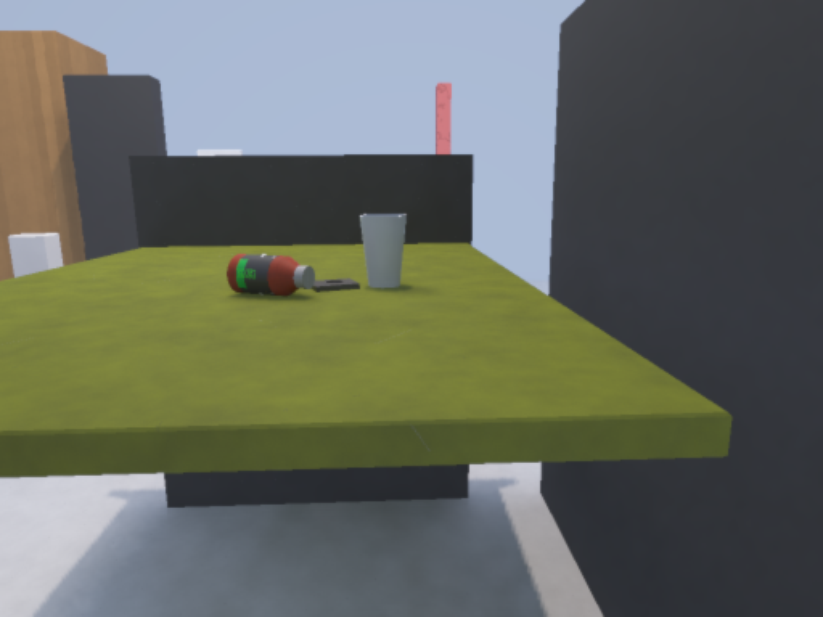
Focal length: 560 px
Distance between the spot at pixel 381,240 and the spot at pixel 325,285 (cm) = 10
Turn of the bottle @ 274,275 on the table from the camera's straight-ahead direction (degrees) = 67
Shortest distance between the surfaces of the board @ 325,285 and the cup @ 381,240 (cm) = 2
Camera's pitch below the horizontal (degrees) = 12
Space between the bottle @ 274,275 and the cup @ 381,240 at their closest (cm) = 9
